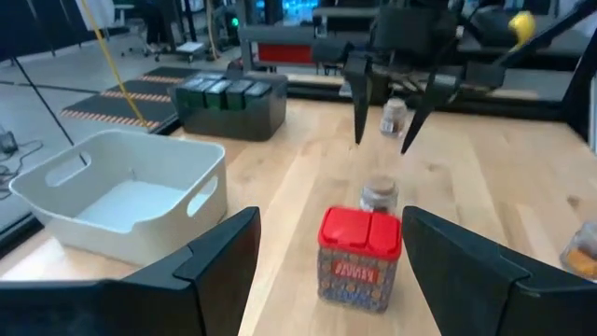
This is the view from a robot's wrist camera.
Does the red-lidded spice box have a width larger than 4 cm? Yes.
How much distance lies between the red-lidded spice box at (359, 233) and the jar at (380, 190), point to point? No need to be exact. roughly 10 cm
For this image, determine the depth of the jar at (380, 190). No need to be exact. Maybe 32 cm.
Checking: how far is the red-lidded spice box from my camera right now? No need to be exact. Maybe 24 cm.
